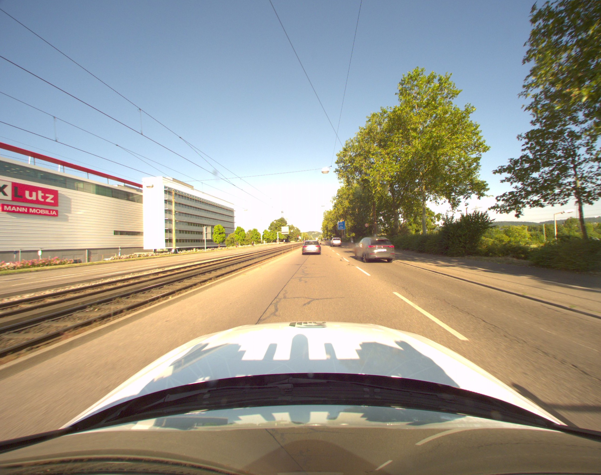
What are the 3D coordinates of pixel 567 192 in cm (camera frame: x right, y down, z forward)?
(1162, -189, 993)

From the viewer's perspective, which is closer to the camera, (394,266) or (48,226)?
(394,266)

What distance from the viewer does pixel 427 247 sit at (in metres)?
19.3

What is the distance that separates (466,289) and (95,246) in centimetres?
9590

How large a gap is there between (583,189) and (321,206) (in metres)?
37.6

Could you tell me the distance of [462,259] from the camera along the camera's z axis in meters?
14.4

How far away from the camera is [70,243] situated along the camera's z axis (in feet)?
211

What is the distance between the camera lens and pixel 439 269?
1062 cm

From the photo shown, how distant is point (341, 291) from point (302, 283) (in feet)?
5.74

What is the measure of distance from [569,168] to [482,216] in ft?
18.2

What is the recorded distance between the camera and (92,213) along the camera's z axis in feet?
232

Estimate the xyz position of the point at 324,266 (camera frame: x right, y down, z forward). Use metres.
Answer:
(1.06, 1.66, 12.33)

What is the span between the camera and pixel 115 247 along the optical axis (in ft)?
256

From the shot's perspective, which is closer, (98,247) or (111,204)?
(98,247)

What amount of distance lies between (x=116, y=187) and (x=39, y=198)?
2277 centimetres

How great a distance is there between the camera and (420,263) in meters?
13.4

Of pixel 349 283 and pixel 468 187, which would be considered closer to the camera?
pixel 349 283

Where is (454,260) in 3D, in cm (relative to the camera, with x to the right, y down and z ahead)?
(928, 151, 1389)

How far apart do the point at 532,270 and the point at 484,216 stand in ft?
21.3

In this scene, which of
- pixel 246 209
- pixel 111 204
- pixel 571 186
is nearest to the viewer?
pixel 571 186

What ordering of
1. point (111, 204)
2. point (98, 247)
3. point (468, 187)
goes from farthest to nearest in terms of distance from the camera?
point (111, 204) → point (98, 247) → point (468, 187)

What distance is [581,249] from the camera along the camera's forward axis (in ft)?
27.4

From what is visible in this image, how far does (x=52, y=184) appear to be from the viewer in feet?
201
